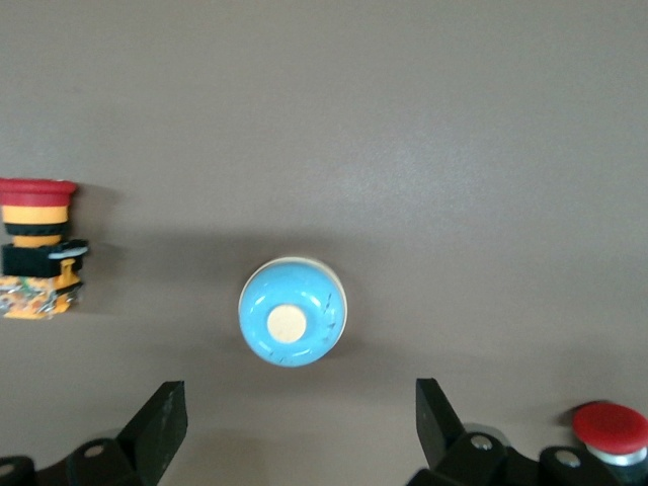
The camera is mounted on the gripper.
the point at [378, 407] camera depth (centimetres): 25
depth at the point at [163, 49] (centimetres): 23
the point at [439, 243] distance from the blue bell seen at [294, 310] (centimetres): 10
farther target (the point at [439, 243], the blue bell seen at [294, 310]): point at [439, 243]
